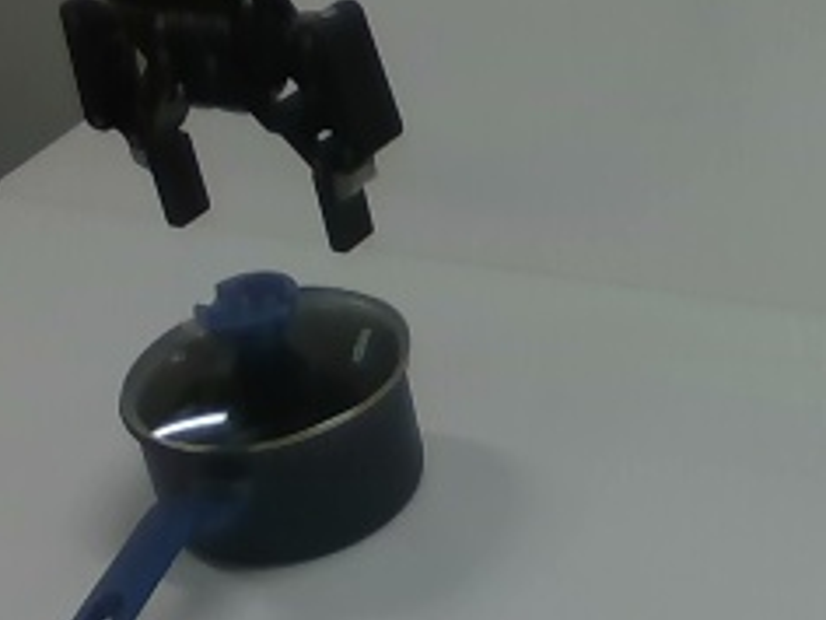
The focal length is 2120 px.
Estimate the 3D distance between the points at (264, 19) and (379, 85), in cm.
5.1
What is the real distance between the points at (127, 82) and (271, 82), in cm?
10.1
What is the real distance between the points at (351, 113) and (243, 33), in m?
0.055
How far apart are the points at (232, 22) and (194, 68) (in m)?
0.035
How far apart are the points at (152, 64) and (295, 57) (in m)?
0.060
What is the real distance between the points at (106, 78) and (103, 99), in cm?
1.0
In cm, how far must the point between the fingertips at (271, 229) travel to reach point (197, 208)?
4.4
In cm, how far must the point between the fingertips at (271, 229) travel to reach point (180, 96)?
6.9
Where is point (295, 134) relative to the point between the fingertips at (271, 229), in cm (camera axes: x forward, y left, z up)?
-5.7, -2.0, 3.3
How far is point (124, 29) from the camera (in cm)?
88.0
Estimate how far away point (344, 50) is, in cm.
82.4
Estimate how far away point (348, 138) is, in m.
0.834
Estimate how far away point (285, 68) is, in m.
0.855
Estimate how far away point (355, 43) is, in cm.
82.9
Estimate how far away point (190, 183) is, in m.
0.922
